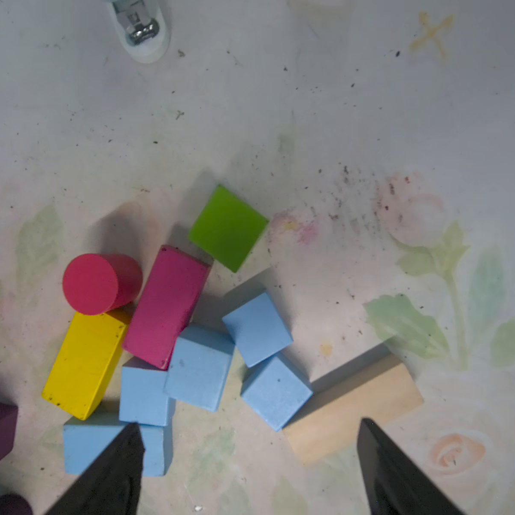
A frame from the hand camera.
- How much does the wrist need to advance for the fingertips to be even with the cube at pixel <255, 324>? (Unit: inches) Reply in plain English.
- Projected onto the approach axis, the distance from the fingertips to the cube at pixel <255, 324> comes to 2.6 inches.
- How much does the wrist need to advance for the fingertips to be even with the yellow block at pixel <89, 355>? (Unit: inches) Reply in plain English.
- Projected onto the approach axis, the distance from the fingertips to the yellow block at pixel <89, 355> comes to 2.5 inches.
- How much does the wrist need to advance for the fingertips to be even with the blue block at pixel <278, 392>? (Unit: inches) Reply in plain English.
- Projected onto the approach axis, the distance from the fingertips to the blue block at pixel <278, 392> comes to 2.0 inches.
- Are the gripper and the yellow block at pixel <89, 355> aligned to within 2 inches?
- nope
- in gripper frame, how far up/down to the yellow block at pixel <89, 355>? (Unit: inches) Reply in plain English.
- The up/down move of the end effector in its own frame that lines it up with the yellow block at pixel <89, 355> is 1.1 inches down.
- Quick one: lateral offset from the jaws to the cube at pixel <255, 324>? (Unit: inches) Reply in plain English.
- Centering the tool tip on the cube at pixel <255, 324> calls for a sideways translation of 0.2 inches to the right.
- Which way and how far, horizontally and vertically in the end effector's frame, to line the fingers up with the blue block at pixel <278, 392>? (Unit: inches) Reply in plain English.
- To center the blue block at pixel <278, 392> on the tool axis, the gripper moves 0.7 inches to the right and 1.6 inches down.
